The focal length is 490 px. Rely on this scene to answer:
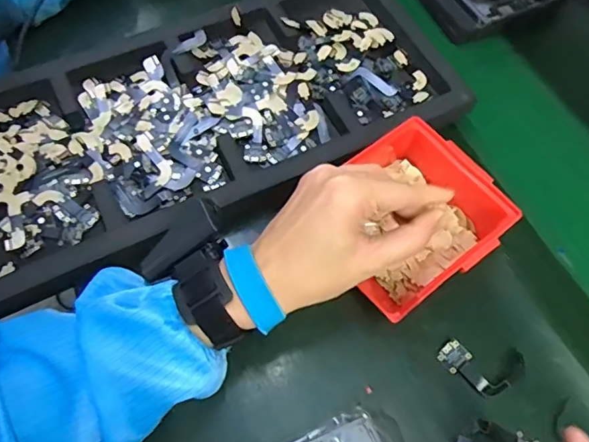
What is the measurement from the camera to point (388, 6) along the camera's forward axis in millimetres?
474

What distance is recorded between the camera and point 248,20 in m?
0.516

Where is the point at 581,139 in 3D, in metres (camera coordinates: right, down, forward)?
(0.321, -0.093, 0.562)

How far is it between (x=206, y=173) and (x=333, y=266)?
185 millimetres

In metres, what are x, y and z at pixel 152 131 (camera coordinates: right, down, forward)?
(-0.136, -0.086, 0.462)

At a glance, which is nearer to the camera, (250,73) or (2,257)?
(2,257)

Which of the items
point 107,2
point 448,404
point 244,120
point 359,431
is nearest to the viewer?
point 359,431

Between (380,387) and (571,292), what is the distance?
0.201 metres

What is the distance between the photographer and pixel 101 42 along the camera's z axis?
0.504 m

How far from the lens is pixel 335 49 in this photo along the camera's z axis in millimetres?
512

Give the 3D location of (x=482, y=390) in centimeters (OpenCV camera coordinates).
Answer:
(14.5, 13.0, 39.7)

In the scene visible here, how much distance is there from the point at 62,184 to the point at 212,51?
8.22 inches

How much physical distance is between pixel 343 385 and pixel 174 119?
28.3 centimetres

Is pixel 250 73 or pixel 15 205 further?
pixel 250 73

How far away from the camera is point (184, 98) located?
0.479 m

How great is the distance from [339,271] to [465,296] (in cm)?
15.5

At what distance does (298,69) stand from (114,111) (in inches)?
7.44

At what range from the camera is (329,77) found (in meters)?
0.502

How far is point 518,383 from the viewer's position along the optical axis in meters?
0.408

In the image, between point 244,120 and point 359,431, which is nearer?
point 359,431

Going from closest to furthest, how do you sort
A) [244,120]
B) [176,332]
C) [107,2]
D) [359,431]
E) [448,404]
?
1. [176,332]
2. [359,431]
3. [448,404]
4. [244,120]
5. [107,2]

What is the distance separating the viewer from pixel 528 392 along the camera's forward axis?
1.335 feet

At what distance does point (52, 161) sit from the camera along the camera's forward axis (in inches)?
17.32
